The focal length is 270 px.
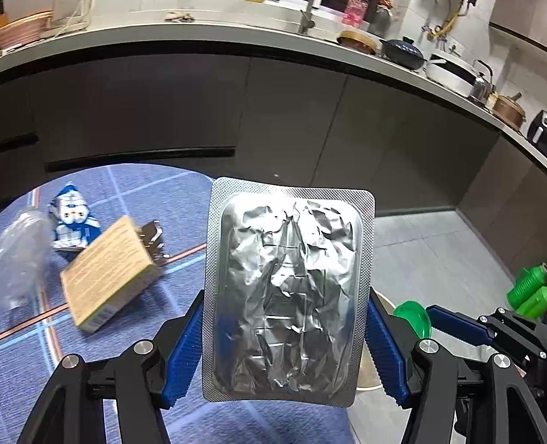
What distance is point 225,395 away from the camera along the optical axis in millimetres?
98

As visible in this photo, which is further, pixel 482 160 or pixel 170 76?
pixel 482 160

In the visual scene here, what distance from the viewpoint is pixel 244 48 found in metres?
0.64

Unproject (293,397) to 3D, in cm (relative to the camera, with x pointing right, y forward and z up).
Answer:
(0.8, 9.6, -7.4)

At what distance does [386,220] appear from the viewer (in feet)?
4.68

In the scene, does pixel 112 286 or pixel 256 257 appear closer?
pixel 256 257

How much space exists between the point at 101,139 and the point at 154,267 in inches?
26.83

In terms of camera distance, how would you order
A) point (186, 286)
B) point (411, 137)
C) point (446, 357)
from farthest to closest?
point (411, 137), point (186, 286), point (446, 357)

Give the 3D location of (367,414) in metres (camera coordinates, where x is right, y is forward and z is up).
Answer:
(0.292, 0.658, -0.616)

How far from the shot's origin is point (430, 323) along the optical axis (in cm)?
16.7

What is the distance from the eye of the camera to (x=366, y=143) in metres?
1.02

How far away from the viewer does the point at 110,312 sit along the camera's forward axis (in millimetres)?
214

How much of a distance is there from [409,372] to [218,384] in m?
0.08

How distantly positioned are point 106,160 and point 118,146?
64mm

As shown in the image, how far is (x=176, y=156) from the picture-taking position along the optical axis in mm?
816

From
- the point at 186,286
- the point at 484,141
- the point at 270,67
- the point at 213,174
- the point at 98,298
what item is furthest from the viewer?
the point at 484,141

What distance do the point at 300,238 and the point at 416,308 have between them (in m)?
0.13

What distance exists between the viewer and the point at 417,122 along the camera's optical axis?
1.01 m

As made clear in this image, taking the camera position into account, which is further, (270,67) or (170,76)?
(270,67)

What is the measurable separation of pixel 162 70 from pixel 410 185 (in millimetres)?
1274

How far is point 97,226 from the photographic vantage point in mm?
268

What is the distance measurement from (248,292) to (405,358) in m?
0.06

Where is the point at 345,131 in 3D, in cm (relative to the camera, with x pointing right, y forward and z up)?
(26.8, 94.8, 34.2)
